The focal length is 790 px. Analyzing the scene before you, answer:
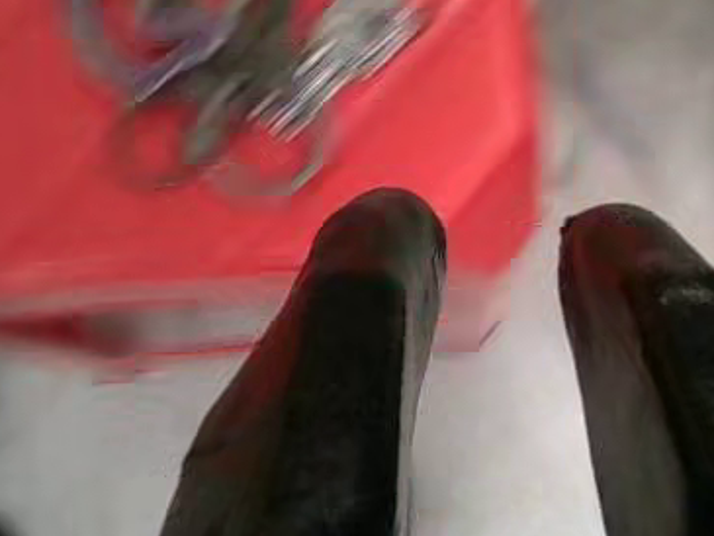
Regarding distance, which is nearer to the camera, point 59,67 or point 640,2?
point 59,67

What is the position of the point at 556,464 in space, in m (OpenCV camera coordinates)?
(0.161, 0.158, 0.642)

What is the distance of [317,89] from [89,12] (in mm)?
66

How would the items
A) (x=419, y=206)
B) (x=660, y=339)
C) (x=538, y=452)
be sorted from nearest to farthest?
(x=660, y=339), (x=419, y=206), (x=538, y=452)

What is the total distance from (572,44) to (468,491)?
387 mm

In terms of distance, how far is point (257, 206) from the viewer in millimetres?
216

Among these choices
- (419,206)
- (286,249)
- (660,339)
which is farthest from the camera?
(286,249)

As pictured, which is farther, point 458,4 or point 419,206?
point 458,4

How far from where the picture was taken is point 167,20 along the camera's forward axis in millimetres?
217

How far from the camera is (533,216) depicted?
23.7cm

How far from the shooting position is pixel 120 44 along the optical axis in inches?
8.65

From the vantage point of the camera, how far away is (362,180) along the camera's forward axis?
21.5 centimetres

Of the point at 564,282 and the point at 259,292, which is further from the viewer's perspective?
the point at 259,292

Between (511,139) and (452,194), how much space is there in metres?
0.023

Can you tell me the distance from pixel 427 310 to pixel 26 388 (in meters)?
0.635

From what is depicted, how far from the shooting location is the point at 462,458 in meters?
0.646

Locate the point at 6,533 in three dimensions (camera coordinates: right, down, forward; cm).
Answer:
(-26.6, 20.1, 66.4)

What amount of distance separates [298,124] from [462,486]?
48.9cm

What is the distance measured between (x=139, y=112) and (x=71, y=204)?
30 millimetres

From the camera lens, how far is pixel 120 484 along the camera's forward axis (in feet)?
2.169

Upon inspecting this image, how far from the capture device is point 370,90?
21.7 cm

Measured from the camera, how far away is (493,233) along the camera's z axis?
0.709ft

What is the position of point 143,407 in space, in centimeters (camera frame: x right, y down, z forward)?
(-16.7, 10.9, 66.3)
